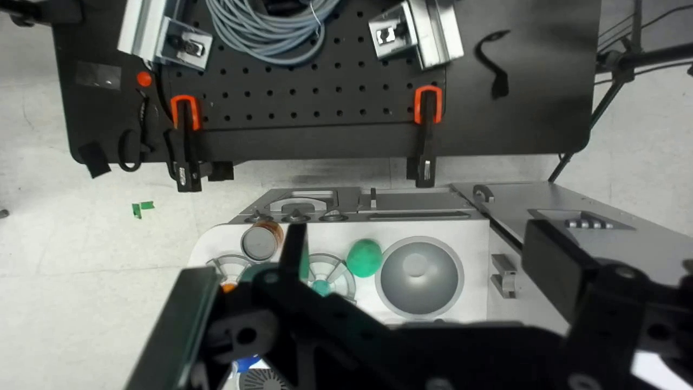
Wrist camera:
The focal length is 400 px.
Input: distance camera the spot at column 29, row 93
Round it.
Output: It's roughly 122 cm from the lens.
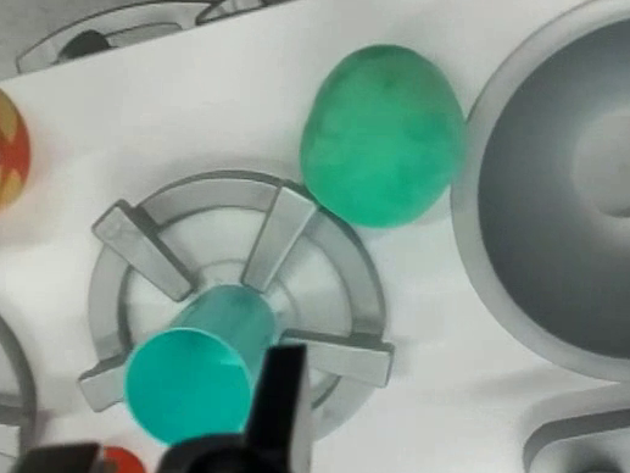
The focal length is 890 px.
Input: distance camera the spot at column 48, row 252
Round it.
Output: It's roughly 42 cm from the lens.
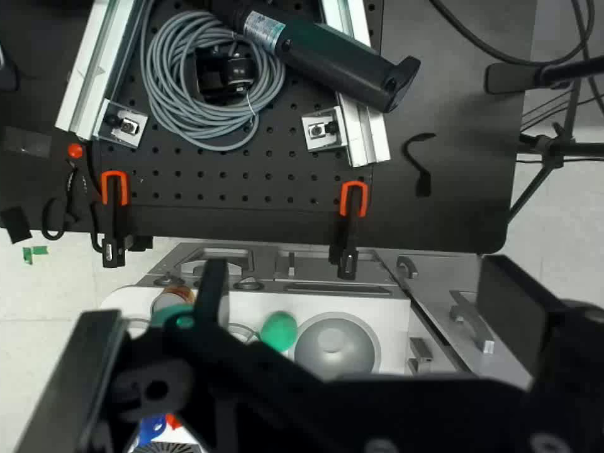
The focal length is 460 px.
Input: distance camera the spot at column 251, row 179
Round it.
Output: It's roughly 53 cm from the lens.
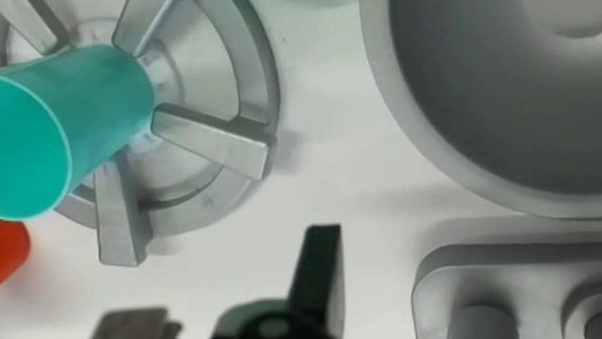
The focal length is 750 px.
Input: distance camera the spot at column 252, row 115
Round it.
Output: It's roughly 30 cm from the lens.
